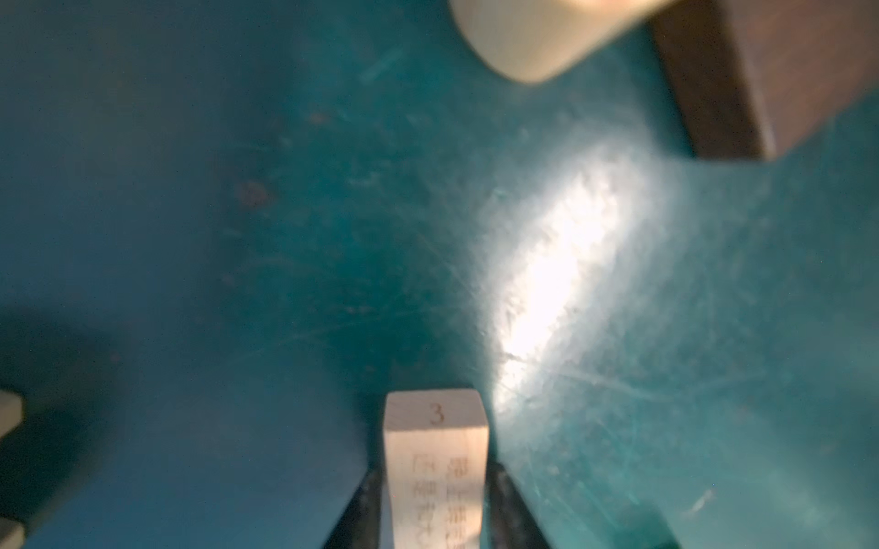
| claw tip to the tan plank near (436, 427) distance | 3.1 cm |
